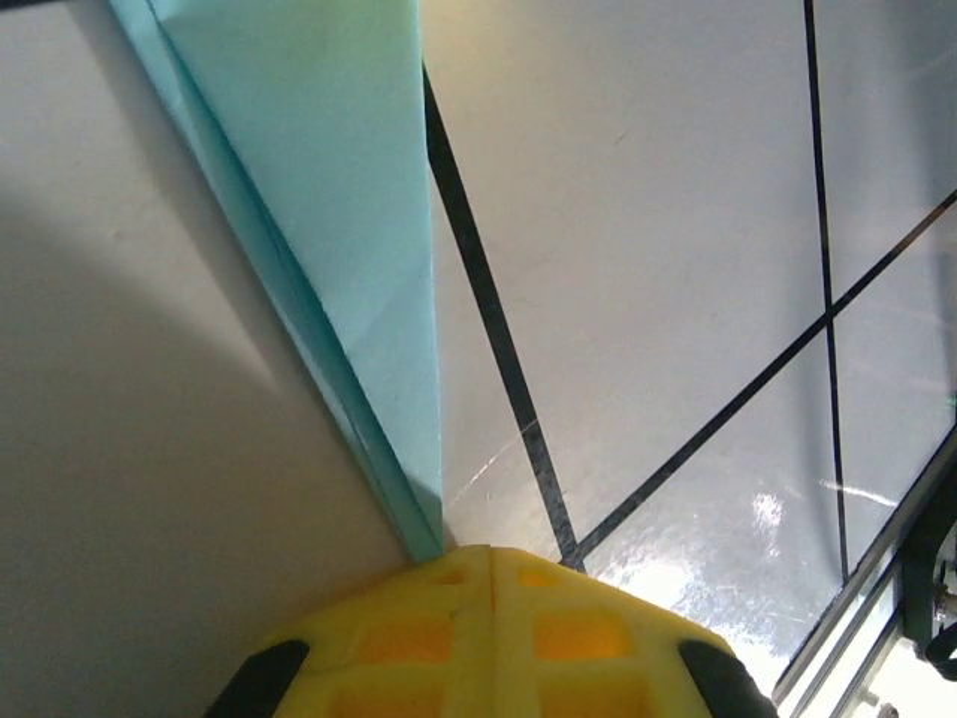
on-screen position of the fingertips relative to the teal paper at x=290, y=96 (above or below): below
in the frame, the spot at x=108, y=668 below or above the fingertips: below
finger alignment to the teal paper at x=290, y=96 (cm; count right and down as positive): [-2, -7]
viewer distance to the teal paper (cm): 6
